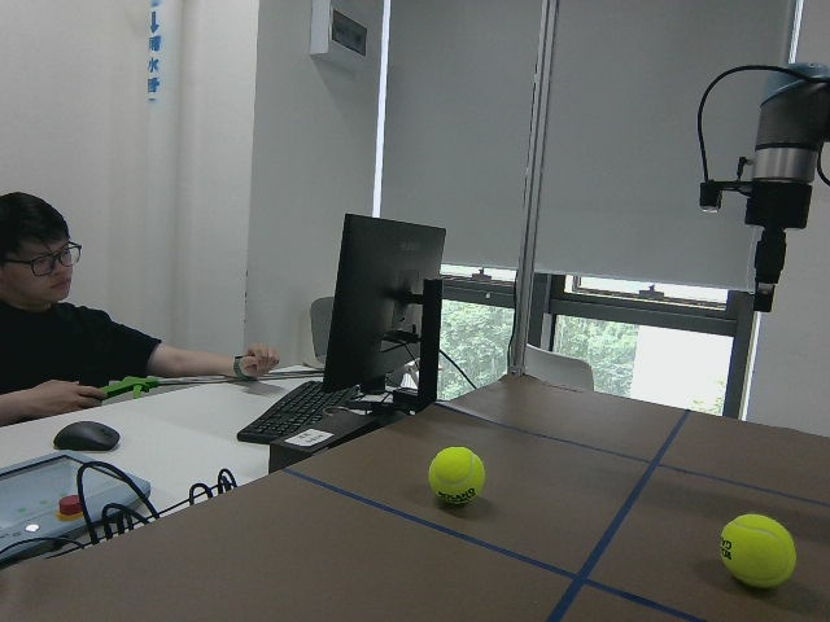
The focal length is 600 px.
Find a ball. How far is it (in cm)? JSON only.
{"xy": [756, 544], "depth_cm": 58.8}
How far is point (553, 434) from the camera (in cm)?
103.3
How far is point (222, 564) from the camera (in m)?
0.568
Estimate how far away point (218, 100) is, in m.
2.284
